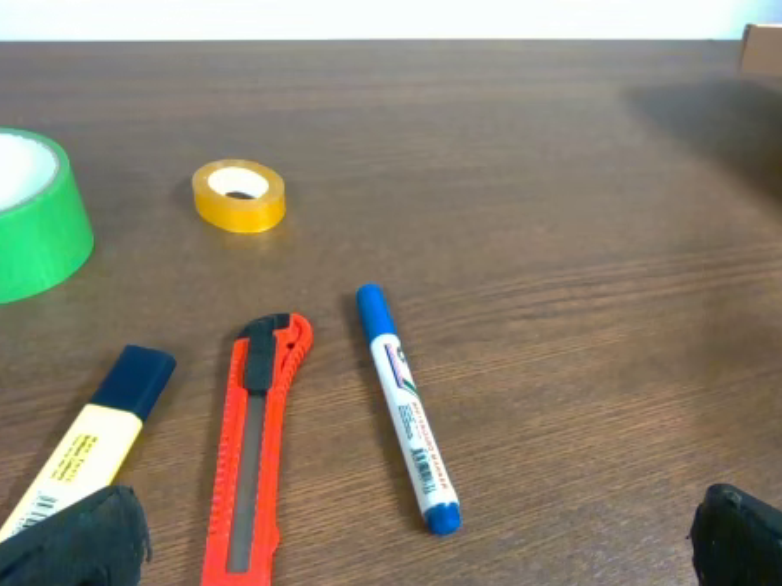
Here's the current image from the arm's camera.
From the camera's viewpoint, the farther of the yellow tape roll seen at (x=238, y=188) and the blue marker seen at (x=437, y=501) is the yellow tape roll.
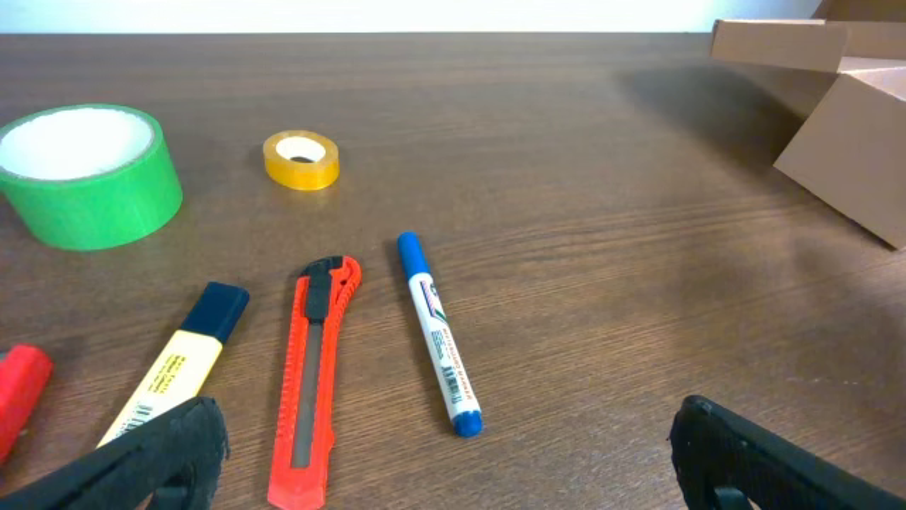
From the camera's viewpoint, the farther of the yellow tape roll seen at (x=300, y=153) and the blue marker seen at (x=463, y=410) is the yellow tape roll.
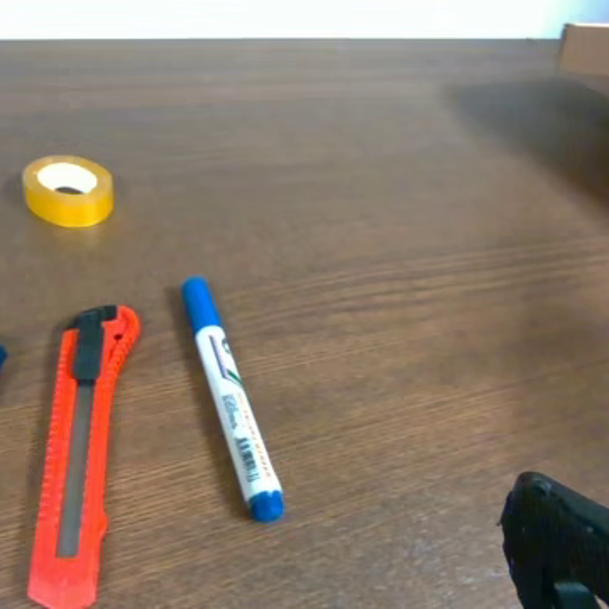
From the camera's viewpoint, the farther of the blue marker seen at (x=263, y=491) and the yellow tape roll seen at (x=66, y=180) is the yellow tape roll.
